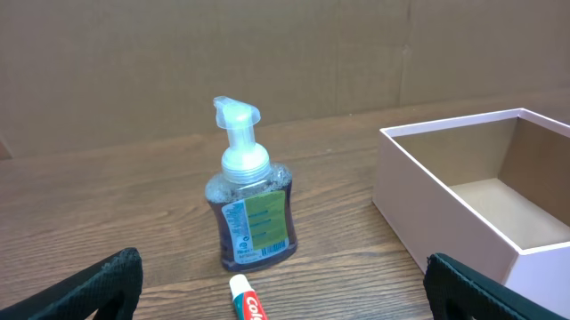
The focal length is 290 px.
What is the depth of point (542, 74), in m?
0.678
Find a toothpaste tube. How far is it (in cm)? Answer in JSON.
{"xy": [248, 297], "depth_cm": 24.9}
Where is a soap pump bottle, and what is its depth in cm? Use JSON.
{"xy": [248, 190], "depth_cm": 25.2}
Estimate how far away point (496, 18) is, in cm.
59.3
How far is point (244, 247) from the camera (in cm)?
27.9
